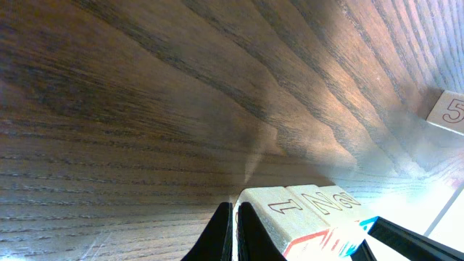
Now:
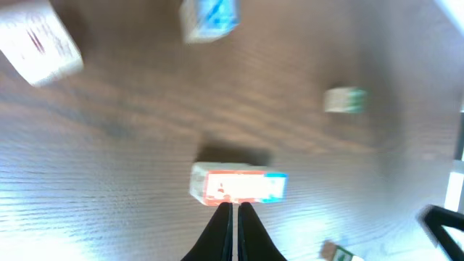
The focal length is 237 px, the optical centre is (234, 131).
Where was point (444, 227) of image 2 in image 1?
moved
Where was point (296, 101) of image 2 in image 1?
[411, 101]
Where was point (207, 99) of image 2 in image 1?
[316, 65]
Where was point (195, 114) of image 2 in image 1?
[283, 93]
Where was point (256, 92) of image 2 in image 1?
[382, 72]
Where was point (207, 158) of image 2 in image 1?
[268, 181]
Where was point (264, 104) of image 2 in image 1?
[380, 97]
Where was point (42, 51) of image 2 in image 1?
out of view
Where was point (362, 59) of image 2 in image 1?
out of view
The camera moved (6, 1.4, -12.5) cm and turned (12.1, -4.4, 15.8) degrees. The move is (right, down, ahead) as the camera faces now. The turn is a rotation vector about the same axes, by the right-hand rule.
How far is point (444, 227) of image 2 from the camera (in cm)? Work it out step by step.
Same point in image 1: it moved, so can't triangulate
Depth ≈ 17.3 cm
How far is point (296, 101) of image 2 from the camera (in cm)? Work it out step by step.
Same point in image 1: (411, 101)
Lens distortion: small
Without the rotation = (411, 101) rotated by (-12.1, 4.4, -15.8) degrees = (427, 99)
Parallax in x = 427 − 296 = 131 px
Pixels from centre = 427 − 234 = 193 px
Depth = (focal length × move right − pixels from centre × move ahead) / parallax = (237 × 6 − 193 × (-12.5)) / 131 = (1422 − (-2412.5)) / 131 = 3834.5 / 131 = 29.3 cm
